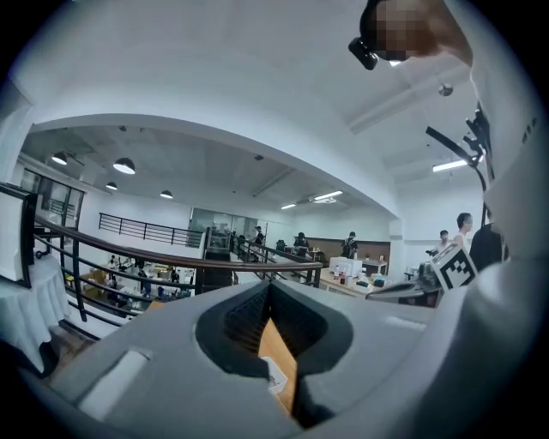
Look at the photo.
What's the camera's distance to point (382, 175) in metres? 2.57 metres
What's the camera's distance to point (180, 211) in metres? 5.32 metres
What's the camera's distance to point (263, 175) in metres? 4.87 metres
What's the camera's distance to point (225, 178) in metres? 5.36 metres
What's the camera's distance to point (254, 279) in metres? 3.26 metres
